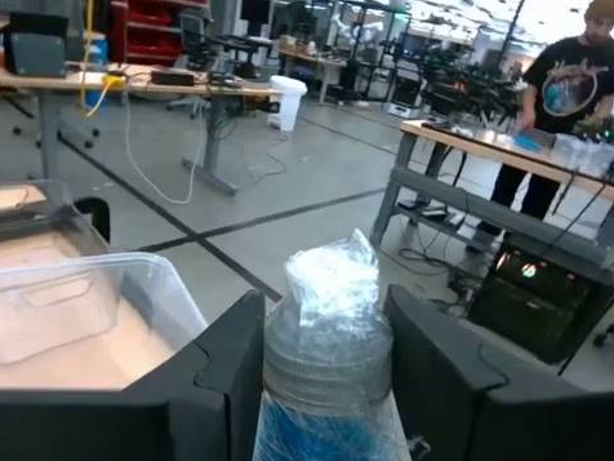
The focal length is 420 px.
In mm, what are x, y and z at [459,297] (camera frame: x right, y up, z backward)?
(892, -394, -2503)

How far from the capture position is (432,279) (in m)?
2.619

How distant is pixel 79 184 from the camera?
269.6cm

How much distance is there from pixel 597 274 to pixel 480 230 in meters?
0.800

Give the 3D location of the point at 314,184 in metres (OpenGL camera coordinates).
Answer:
(0.054, 0.407, -3.667)

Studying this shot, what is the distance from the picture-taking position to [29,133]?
319.9 centimetres

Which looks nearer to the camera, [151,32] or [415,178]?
[415,178]

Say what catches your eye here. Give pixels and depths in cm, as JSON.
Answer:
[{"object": "person", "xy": [566, 88], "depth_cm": 252.9}]

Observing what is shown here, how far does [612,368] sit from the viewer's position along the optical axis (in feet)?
7.346

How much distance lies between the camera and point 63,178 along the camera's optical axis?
2.701 metres

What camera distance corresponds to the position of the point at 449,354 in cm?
7.1

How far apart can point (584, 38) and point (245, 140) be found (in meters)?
2.908

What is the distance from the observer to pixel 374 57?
613.5 centimetres

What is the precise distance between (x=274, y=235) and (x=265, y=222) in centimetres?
16.3

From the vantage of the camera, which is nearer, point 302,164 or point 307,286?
point 307,286

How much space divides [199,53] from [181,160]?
0.863 meters

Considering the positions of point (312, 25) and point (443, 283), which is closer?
point (443, 283)

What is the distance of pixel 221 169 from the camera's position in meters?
3.462
